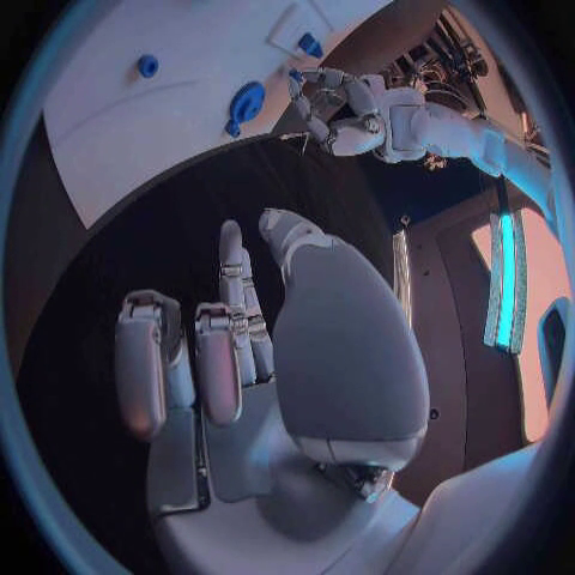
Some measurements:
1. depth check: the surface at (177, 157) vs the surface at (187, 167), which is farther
The farther one is the surface at (187, 167).
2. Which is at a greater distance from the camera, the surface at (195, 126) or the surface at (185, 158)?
Probably the surface at (185, 158).
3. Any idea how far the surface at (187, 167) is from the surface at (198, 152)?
Straight line: 2.5cm.
